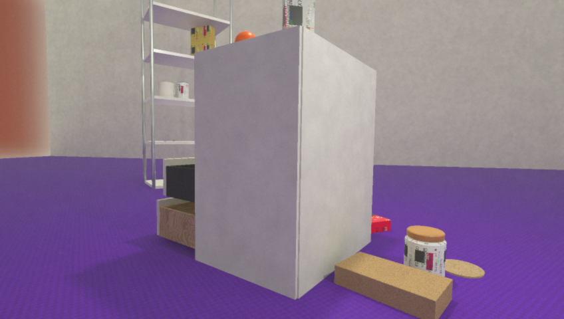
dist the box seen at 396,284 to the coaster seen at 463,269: 26.9 cm
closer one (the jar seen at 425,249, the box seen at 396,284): the box
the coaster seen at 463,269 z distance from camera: 68.3 cm
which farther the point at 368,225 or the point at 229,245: the point at 368,225
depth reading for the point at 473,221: 111.6 cm
